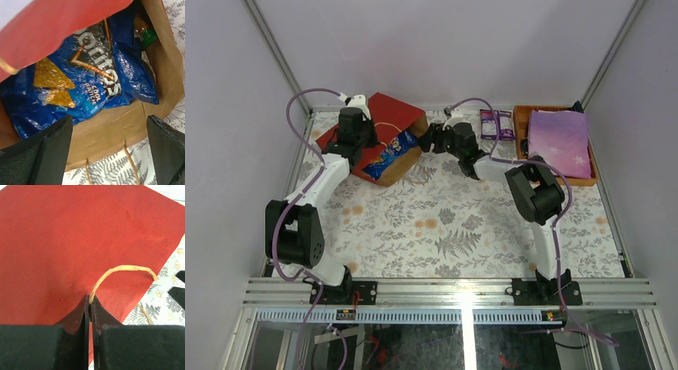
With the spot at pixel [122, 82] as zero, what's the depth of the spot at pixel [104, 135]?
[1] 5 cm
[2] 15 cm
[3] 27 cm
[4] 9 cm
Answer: [1]
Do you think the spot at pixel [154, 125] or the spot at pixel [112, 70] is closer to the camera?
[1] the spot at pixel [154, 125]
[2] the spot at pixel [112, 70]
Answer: [1]
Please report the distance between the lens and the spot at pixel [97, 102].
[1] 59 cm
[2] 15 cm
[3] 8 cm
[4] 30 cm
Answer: [4]
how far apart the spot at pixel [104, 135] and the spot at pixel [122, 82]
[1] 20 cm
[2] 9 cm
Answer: [2]
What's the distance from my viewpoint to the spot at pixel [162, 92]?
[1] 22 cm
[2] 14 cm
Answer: [1]
